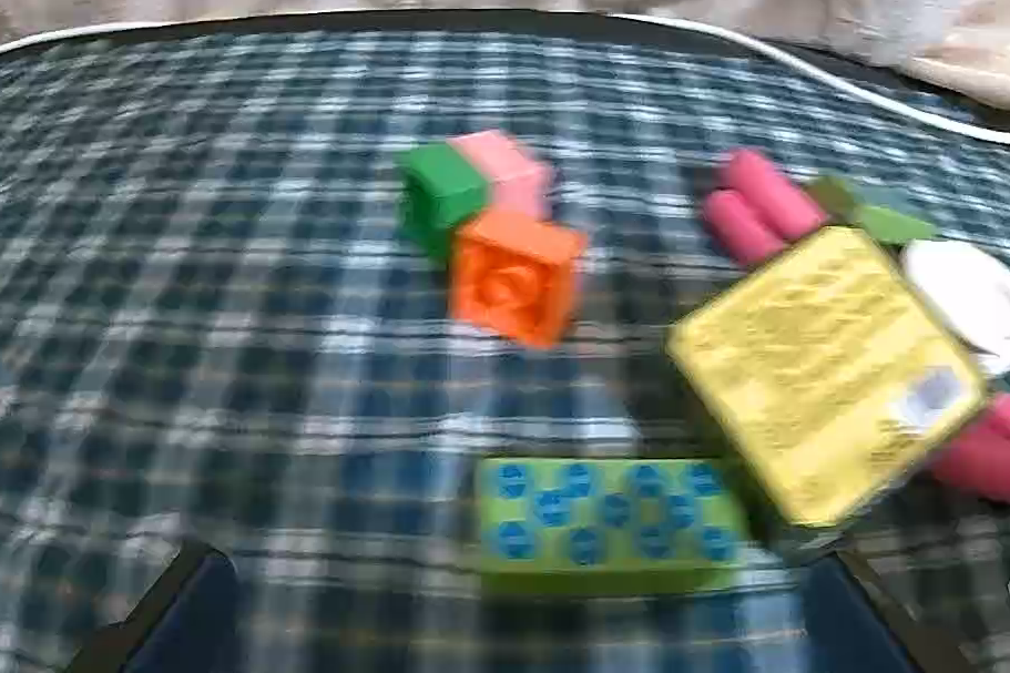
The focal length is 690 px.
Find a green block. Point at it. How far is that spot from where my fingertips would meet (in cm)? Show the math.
Where the fingertips would meet: pixel (518, 530), depth ≈ 13.1 cm
Green block: pixel (446, 192), depth ≈ 20.9 cm
Ahead = object depth - fingertip depth = 20.9 - 13.1 = 7.8 cm
Right of the fingertips ≈ -2.3 cm
Down from the fingertips ≈ -8.4 cm
Distance = √(ahead² + right² + down²) = √(7.8² + (-2.3)² + (-8.4)²) = 11.7 cm
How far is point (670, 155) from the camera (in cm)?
29.6
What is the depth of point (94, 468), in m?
0.162
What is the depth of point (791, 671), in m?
0.141
